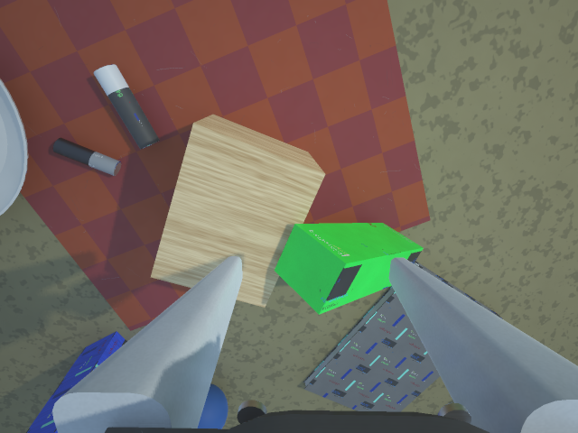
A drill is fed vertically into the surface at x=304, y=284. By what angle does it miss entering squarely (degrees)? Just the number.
52
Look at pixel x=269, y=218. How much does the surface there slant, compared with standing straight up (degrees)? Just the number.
90
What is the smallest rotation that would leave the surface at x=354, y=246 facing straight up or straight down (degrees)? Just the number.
90
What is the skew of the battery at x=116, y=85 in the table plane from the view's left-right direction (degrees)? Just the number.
68
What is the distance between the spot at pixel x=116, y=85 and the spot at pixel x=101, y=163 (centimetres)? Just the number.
6.9
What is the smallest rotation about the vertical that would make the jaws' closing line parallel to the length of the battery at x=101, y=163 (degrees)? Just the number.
26
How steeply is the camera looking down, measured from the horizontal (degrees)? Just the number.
67
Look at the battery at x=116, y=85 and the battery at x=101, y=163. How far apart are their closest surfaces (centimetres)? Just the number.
2.5
